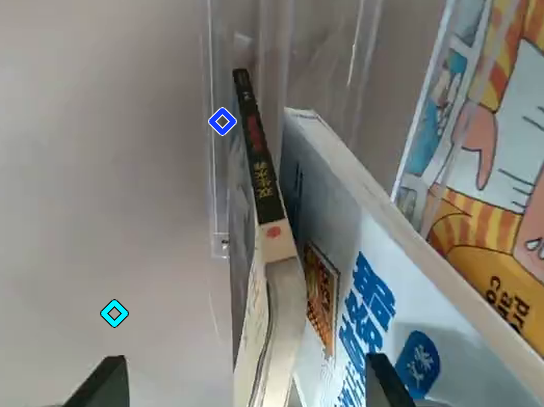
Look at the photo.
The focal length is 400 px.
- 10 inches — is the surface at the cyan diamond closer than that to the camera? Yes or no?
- No
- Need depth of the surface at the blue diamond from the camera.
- About 13 inches
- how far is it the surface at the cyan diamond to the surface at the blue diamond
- About 12 inches
